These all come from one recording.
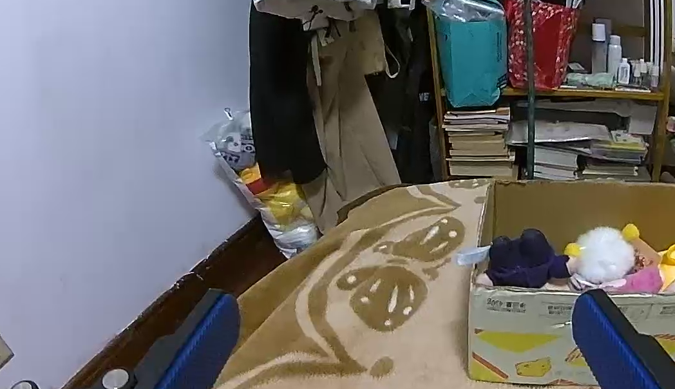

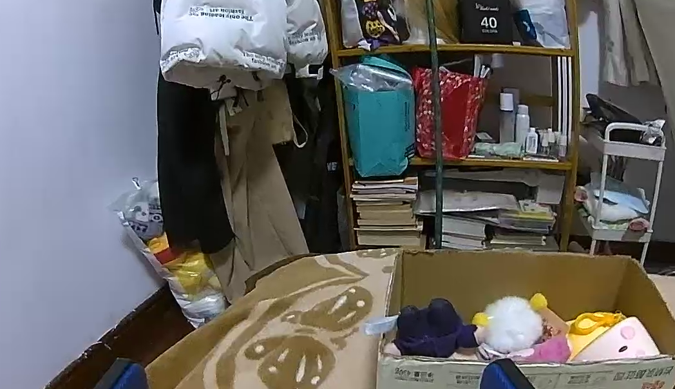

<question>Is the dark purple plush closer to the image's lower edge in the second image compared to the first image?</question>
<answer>Yes.</answer>
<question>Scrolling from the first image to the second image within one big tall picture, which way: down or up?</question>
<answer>Up.</answer>
